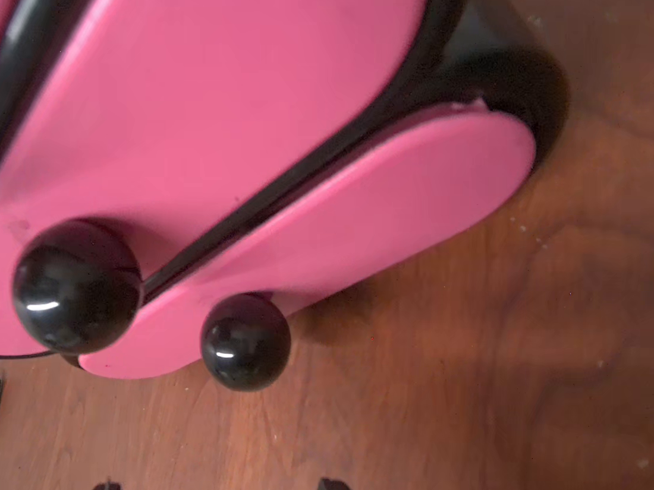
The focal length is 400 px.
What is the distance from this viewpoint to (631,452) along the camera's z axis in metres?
0.102

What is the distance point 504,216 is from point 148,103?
4.05 inches

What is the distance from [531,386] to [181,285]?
3.72 inches

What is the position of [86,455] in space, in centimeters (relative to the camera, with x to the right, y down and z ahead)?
(-15.0, 12.5, 21.5)

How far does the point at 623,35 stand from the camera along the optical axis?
0.428 ft

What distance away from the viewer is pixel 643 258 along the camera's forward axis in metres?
0.112

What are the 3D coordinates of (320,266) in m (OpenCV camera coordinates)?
(-0.003, 0.006, 0.120)

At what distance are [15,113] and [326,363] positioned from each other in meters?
0.118

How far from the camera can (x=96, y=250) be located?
77mm

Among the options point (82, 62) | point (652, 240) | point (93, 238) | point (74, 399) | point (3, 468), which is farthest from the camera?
point (3, 468)

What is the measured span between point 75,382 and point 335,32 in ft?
0.934

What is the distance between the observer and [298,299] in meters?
0.135

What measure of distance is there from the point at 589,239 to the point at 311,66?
8.6 centimetres

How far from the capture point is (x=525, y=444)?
0.111 metres

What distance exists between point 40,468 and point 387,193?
0.314 meters

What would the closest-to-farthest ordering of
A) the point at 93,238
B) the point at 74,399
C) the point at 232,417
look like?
the point at 93,238 < the point at 232,417 < the point at 74,399

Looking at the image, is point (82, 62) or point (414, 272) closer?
point (82, 62)

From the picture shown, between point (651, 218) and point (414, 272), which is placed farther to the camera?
point (414, 272)

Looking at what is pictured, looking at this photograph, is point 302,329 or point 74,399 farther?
point 74,399

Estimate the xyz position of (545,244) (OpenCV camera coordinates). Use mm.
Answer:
(55, 1, 123)

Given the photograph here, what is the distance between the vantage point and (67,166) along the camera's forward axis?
2.70 inches

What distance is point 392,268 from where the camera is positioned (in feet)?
0.471

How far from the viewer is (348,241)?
0.112m
